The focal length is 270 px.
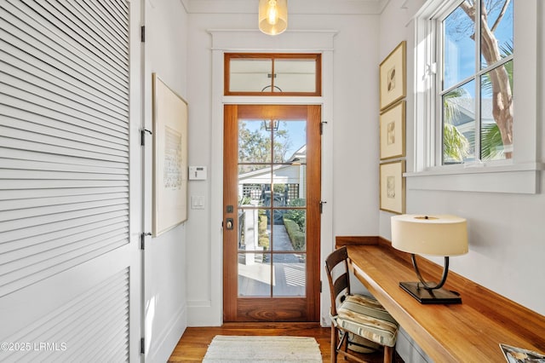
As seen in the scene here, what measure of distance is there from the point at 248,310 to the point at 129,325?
1214 millimetres

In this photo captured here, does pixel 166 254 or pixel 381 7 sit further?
pixel 381 7

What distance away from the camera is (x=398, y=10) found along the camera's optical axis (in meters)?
2.07

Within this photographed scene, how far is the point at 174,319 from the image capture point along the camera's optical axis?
6.86 feet

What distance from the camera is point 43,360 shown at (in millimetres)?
861

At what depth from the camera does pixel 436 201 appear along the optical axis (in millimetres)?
1571

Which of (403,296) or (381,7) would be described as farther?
(381,7)

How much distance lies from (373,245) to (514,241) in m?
1.35

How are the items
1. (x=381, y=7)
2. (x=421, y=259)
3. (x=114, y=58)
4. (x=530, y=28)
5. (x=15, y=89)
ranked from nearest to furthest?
(x=15, y=89), (x=530, y=28), (x=114, y=58), (x=421, y=259), (x=381, y=7)

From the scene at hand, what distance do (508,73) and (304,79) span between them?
1540 mm

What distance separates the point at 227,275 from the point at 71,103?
6.07ft

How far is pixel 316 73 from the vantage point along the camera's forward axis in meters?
2.46

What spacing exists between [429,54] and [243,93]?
1.46 meters

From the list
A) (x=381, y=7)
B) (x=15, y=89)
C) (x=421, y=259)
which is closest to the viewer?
(x=15, y=89)

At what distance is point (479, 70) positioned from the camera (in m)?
1.37

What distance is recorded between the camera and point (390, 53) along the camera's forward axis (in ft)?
7.07

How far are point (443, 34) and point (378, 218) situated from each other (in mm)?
1478

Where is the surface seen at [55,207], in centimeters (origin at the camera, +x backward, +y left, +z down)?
(-93, 76, 9)

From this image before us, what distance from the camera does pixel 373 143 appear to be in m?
2.43

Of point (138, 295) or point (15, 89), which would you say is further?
point (138, 295)

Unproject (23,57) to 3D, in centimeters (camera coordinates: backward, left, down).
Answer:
(-79, 74, -37)

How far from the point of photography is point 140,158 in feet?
5.01

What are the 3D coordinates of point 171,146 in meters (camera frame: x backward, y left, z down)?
(-1.98, 0.75, -0.26)
